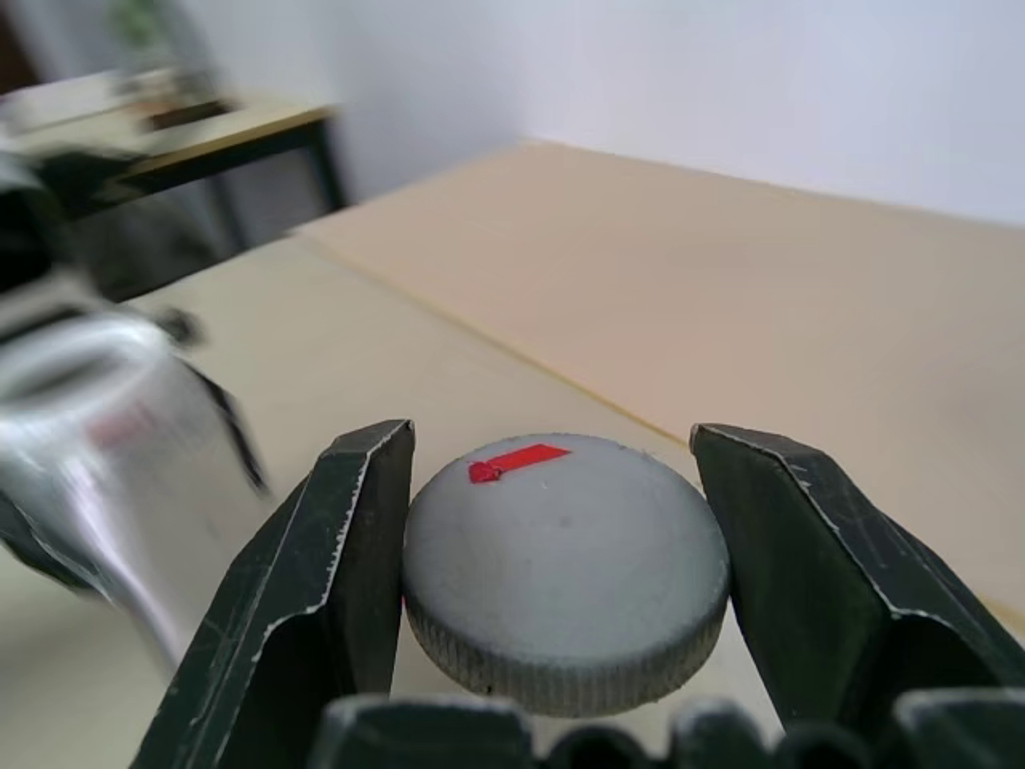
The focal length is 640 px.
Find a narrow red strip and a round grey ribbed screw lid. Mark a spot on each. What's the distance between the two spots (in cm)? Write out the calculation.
Narrow red strip: pixel (486, 471), depth ~ 9.8 cm
Round grey ribbed screw lid: pixel (567, 564), depth ~ 8.1 cm
Offset in the image plane ~ 1.5 cm
Depth offset = 9.8 - 8.1 = 1.7 cm
Distance = sqrt(offset in the image plane**2 + depth offset**2) = sqrt(1.5**2 + 1.7**2) = 2.3 cm
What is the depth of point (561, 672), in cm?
6.9
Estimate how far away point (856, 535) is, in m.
0.063
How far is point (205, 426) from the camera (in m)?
0.155
